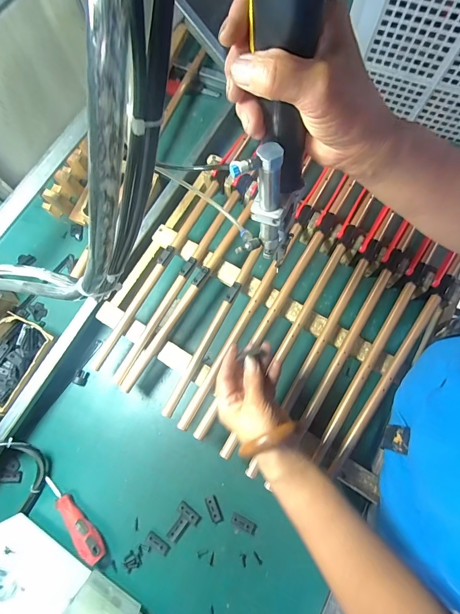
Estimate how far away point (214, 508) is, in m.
0.482
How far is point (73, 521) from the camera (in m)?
0.458
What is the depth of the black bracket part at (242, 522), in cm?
47.5
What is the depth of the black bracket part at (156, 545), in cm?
47.1
